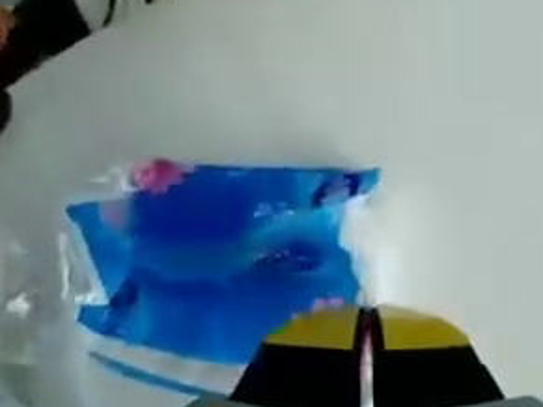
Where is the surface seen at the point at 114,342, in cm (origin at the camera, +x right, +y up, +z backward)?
(-7.5, -6.6, -16.8)

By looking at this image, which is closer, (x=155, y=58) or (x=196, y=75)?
(x=196, y=75)

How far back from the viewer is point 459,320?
131mm

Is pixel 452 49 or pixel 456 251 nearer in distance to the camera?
pixel 456 251

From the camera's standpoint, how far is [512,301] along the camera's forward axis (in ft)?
0.416

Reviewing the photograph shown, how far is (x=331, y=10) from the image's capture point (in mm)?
280

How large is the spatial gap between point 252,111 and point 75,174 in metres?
0.131

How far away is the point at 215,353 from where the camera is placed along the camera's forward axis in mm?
146

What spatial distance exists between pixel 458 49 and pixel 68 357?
0.935 ft

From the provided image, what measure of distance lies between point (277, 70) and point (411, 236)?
0.148 meters

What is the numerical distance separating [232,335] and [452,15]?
0.821ft

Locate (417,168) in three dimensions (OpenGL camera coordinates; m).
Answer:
(0.067, 0.015, -0.174)

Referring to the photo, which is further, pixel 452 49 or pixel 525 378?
pixel 452 49

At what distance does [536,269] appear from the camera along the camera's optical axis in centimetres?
12.9

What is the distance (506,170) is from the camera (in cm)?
15.8

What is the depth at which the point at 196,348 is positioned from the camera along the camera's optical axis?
0.490ft

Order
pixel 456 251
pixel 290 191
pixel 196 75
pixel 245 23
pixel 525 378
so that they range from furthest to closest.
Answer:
pixel 245 23 → pixel 196 75 → pixel 290 191 → pixel 456 251 → pixel 525 378

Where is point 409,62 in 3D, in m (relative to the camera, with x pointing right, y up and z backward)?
(0.083, 0.085, -0.219)

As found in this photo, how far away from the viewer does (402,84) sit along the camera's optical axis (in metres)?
0.210

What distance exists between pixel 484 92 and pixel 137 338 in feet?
0.707

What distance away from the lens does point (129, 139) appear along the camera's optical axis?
0.825ft

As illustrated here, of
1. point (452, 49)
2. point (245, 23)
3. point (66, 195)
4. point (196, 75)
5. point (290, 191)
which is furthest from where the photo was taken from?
point (245, 23)

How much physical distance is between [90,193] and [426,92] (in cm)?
21.0
